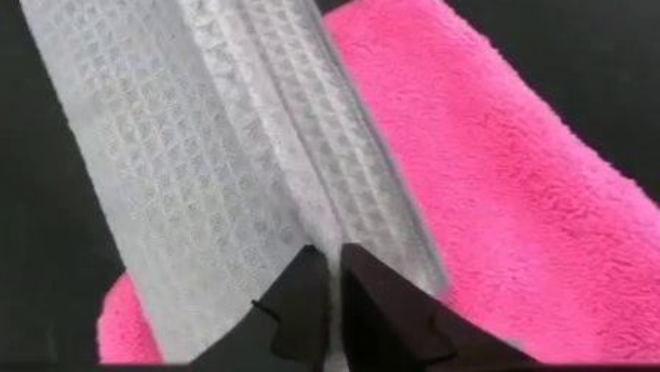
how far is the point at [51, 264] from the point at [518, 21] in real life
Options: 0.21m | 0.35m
0.21m
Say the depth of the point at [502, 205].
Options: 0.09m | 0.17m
0.17m
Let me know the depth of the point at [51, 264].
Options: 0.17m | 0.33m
0.17m
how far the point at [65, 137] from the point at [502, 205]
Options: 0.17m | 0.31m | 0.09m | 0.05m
0.17m
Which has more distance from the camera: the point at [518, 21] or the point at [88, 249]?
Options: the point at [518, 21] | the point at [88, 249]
the point at [518, 21]
